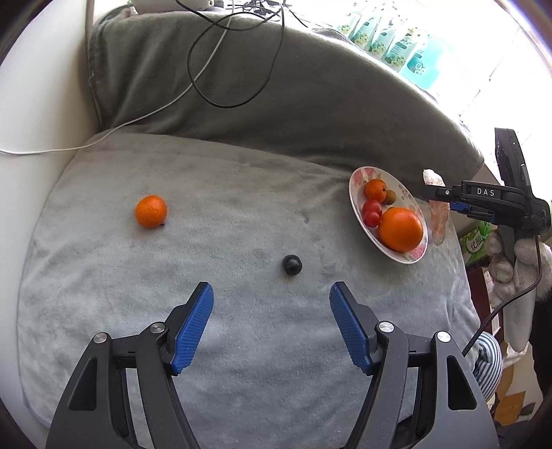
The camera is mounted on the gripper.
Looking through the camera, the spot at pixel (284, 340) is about 19.8cm away.
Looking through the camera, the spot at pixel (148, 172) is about 24.3cm away.
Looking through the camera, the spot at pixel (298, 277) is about 23.9cm away.
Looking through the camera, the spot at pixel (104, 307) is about 15.6cm away.
